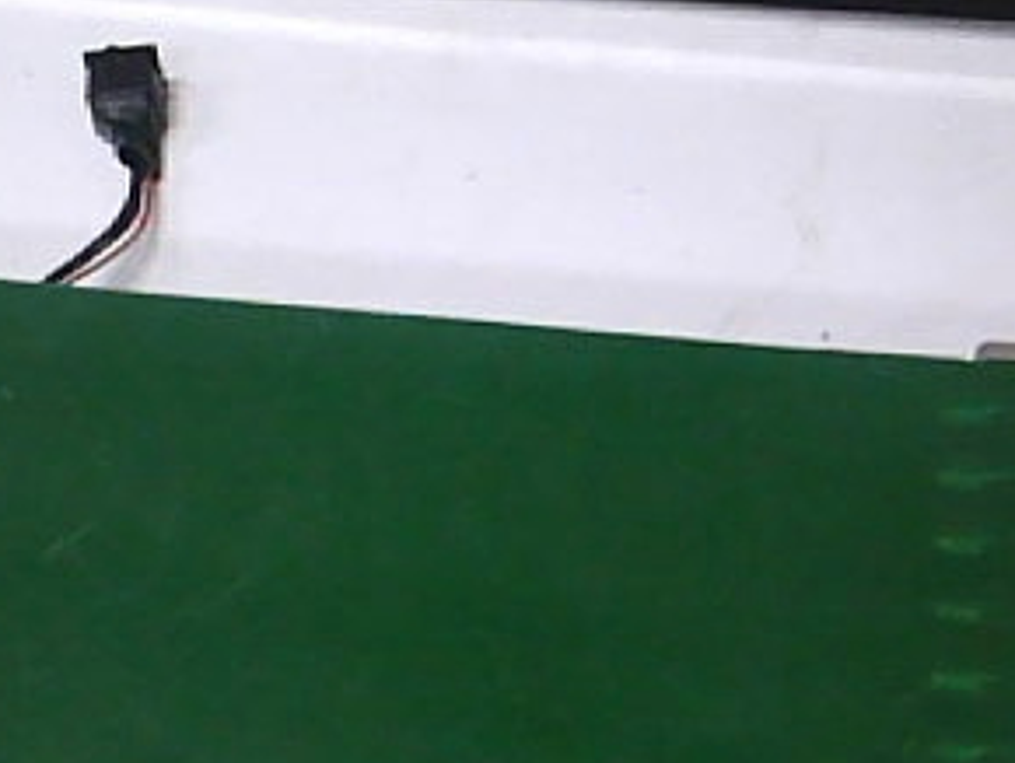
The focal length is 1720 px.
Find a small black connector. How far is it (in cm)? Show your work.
Pixel: (127, 89)
Endpoints: (126, 47), (126, 166)
Size in the image = 166 − 47 = 119 px
Physical size ≈ 3.5 cm
Depth = focal length × physical size ÷ size in the image = 1720 × 3.5 ÷ 119 = 50.6 cm
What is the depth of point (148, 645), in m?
0.330
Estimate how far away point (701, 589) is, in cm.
32.9
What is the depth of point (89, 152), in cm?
48.8
